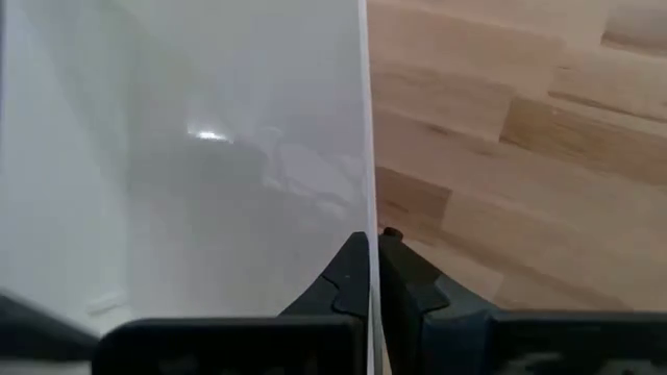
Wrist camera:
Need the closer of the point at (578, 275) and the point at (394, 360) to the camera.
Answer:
the point at (394, 360)
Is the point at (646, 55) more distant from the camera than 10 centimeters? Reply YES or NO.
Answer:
YES
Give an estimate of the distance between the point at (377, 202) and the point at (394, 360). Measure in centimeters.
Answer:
18.3 centimeters
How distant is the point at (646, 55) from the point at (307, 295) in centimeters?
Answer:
30.2 centimeters
